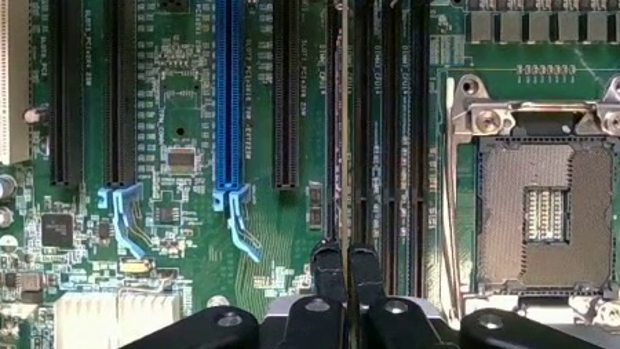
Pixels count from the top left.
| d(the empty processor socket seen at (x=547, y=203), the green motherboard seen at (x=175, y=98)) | 142 mm |
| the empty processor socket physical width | 48 mm |
